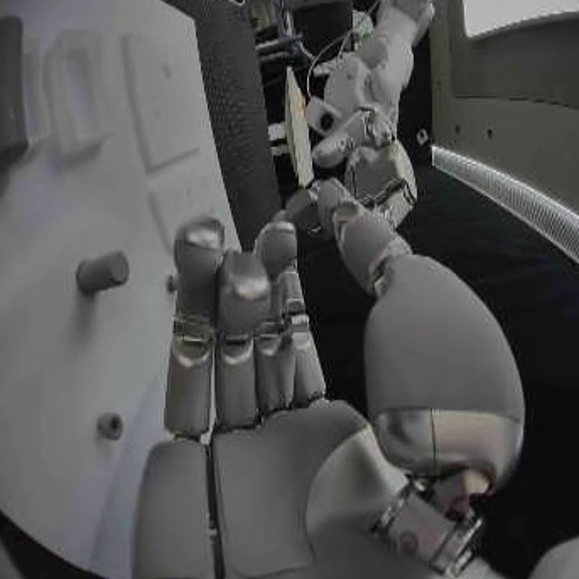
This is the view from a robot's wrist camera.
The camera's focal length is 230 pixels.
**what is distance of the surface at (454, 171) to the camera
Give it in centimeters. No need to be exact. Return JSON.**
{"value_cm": 192}

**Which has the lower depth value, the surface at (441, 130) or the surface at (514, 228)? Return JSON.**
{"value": "surface at (514, 228)"}

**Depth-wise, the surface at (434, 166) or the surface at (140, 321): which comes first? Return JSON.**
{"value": "surface at (140, 321)"}

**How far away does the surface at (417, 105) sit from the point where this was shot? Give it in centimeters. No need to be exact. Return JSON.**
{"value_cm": 219}

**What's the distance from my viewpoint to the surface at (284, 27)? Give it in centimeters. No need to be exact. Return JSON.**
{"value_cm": 88}

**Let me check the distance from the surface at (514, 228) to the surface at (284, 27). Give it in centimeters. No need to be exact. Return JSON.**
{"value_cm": 182}

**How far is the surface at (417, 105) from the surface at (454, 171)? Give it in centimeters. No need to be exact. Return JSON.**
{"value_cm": 91}

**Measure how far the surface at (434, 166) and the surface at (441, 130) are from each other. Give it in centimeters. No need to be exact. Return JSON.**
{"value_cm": 42}

